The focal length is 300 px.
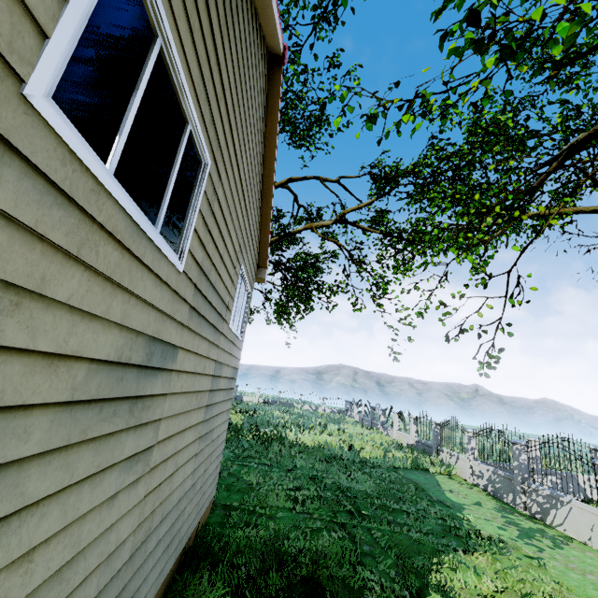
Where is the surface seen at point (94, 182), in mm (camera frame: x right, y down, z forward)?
(-1137, -648, 1665)

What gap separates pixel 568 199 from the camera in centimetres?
648

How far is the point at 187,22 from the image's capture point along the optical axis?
2459mm

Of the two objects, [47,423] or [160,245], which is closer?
[47,423]

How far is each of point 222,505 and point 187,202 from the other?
306 inches

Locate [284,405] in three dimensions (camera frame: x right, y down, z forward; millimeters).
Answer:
(-1994, 14598, 41156)

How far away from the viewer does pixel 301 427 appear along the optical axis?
20.0 m

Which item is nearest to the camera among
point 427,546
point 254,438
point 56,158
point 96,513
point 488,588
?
point 56,158

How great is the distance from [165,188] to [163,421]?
241 cm

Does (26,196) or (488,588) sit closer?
(26,196)

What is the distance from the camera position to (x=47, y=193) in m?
1.37

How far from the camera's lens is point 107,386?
207 cm

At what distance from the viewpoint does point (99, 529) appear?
2.23 metres

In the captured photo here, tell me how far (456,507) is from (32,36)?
1353cm

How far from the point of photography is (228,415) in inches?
299

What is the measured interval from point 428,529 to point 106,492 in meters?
8.86

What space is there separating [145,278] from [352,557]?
6.88m

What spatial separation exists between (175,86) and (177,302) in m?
1.93

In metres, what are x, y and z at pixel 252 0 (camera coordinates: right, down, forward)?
(-0.65, -4.21, 4.21)

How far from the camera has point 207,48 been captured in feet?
9.56

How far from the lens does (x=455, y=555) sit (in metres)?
6.75

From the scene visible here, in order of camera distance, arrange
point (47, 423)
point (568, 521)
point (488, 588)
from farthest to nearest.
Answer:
point (568, 521) → point (488, 588) → point (47, 423)

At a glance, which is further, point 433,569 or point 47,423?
point 433,569
